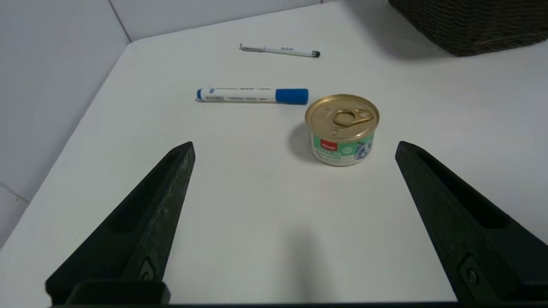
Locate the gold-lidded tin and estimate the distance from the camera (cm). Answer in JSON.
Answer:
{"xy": [342, 128], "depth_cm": 24.0}

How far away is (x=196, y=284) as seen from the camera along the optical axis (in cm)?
20.2

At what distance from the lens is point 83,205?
0.893 ft

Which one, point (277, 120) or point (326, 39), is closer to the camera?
point (277, 120)

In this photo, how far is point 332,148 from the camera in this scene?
0.780 ft

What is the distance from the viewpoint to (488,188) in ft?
0.718

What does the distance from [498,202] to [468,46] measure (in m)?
0.213

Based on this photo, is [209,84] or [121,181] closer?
[121,181]

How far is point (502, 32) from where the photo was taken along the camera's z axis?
1.034ft

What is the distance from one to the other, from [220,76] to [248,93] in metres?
0.093

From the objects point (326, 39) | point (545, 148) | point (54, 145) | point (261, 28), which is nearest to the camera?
point (545, 148)

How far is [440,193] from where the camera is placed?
9.0cm

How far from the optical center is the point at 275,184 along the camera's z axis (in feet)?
0.831

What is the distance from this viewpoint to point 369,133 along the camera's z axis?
0.234 meters

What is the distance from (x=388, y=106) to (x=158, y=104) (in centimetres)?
29.4

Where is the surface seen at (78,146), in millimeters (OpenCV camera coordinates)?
(-239, -7, 339)

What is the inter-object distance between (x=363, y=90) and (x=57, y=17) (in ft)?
1.387

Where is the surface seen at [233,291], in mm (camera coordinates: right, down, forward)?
(-27, 99, 195)
